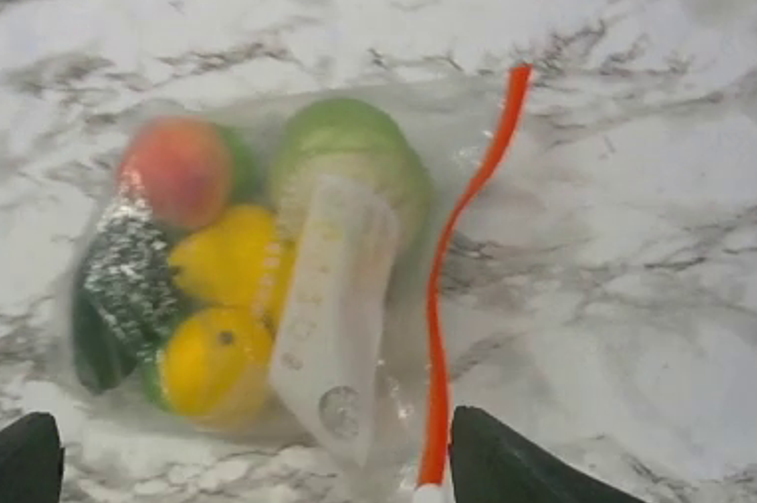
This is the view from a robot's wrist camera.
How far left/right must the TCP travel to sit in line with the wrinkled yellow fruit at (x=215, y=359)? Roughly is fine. 3cm left.
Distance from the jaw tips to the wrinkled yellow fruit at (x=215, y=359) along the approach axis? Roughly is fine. About 16cm.
